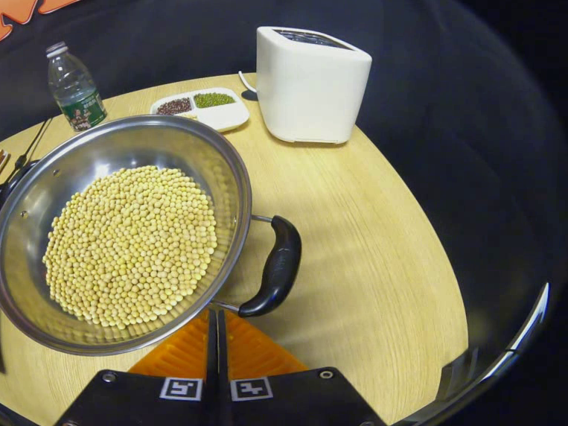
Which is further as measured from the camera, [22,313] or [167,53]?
[167,53]

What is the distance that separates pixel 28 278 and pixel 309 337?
0.877 feet

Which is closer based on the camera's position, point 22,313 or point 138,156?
point 22,313

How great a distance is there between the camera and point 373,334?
0.619 ft

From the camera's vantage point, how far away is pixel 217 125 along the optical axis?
0.310m

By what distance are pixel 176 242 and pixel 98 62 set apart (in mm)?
523

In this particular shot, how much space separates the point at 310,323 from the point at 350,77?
0.900ft

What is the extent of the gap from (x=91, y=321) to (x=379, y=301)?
0.256m

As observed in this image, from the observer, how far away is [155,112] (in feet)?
1.088

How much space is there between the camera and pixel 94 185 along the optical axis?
208 millimetres

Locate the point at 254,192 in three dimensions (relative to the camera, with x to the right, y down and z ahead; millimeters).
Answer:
(-31, -25, 257)

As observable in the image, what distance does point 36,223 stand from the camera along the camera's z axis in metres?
0.159

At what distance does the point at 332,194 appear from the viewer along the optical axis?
27.0cm

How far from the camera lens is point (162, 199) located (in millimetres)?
214

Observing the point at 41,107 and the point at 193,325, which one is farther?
the point at 41,107

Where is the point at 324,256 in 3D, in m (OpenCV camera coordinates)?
(0.040, 0.044, 0.225)

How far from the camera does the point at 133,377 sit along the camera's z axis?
5.2 cm

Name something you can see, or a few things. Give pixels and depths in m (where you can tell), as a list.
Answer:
- water bottle (74,88)
- pale wooden table (370,250): 0.237 m
- white toaster (312,84): 0.232 m
